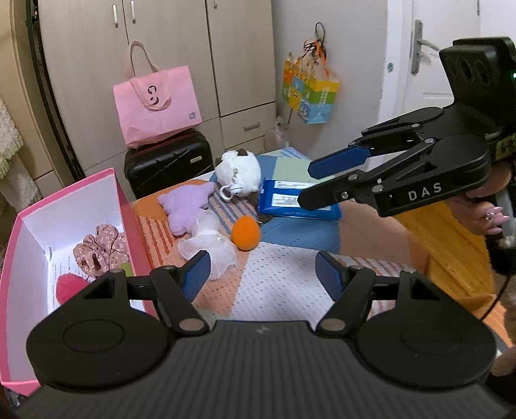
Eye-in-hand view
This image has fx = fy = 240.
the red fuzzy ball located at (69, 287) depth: 23.2 centimetres
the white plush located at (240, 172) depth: 38.3 centimetres
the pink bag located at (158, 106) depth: 80.8 centimetres
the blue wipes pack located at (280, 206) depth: 36.7 centimetres
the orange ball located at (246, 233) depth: 31.5 centimetres
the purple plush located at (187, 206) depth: 36.3 centimetres
